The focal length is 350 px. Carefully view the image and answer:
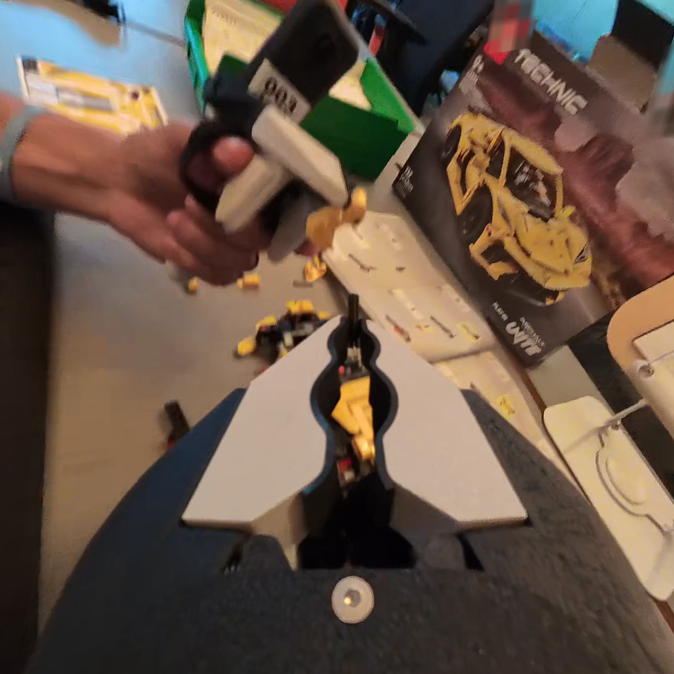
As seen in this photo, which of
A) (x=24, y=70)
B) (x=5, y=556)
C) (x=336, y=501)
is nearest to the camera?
(x=5, y=556)

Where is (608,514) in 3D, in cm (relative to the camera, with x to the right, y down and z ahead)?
(31.9, 20.8, 37.4)

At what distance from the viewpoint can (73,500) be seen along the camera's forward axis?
213mm

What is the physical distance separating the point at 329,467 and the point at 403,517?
18mm

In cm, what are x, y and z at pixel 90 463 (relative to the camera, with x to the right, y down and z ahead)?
(-15.4, 8.1, 22.7)

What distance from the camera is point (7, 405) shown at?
0.21 metres

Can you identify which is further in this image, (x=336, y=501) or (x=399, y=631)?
(x=336, y=501)

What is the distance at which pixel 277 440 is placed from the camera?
80 millimetres

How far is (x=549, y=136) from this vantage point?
42.4cm

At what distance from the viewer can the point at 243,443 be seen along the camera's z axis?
0.261ft

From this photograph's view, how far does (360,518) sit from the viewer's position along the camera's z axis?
0.798 feet

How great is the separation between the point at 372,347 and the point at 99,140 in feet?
0.79

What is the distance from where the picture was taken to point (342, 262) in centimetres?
43.9

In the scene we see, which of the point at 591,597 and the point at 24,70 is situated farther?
the point at 24,70

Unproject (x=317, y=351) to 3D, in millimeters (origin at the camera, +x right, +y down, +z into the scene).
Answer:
(-6, 5, 112)

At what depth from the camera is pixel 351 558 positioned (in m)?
0.23

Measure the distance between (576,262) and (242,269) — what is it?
1.314ft

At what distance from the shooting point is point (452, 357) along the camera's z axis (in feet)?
1.38

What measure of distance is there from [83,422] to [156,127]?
0.19 meters

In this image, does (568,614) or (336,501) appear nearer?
(568,614)

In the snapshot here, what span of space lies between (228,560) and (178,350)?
264mm

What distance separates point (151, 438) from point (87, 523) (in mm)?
58

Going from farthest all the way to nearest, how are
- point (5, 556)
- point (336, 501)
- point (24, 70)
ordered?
point (24, 70) > point (336, 501) > point (5, 556)
